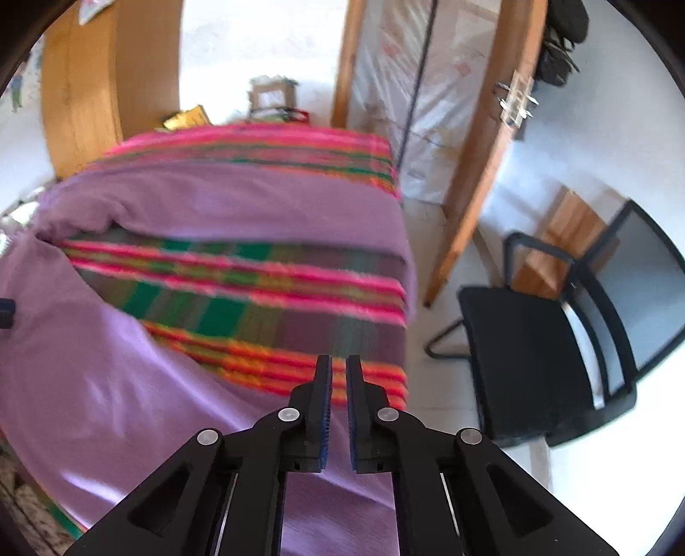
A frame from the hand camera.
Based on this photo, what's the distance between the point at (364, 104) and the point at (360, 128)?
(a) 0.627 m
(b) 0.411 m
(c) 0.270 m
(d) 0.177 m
(d) 0.177 m

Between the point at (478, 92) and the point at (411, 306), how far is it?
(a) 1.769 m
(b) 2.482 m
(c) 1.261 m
(a) 1.769 m

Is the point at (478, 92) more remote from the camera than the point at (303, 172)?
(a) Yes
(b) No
(a) Yes

